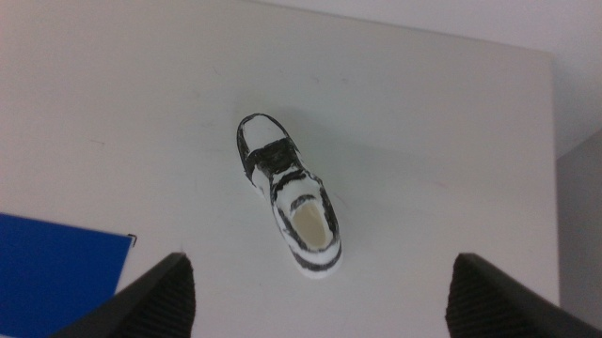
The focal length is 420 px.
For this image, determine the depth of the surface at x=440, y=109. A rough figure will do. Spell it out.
forty-seven centimetres
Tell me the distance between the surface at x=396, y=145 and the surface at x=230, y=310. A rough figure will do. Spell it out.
twenty-three centimetres
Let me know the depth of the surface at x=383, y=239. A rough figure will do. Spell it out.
forty-one centimetres
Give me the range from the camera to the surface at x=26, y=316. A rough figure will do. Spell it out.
thirty-seven centimetres
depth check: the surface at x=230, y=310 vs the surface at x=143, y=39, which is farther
the surface at x=143, y=39
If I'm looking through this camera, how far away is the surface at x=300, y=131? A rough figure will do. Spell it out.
forty-five centimetres
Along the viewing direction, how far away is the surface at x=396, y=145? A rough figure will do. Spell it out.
forty-five centimetres
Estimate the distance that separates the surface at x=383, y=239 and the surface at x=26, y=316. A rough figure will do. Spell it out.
thirty-three centimetres
